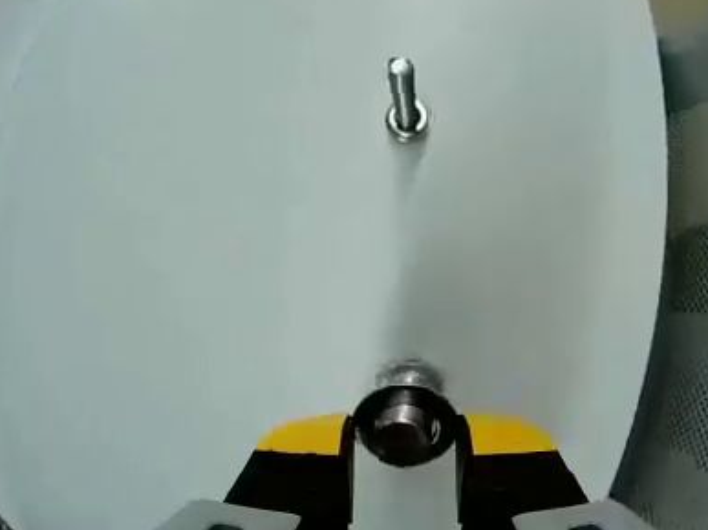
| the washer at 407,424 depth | 11.3 centimeters |
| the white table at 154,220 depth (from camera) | 21.0 centimeters |
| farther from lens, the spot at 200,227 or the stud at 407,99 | The spot at 200,227 |
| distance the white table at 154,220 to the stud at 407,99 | 16.1 centimeters |
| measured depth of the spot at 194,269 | 20.4 centimeters |
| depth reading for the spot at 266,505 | 6.6 centimeters |
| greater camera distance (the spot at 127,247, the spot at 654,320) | The spot at 127,247 |
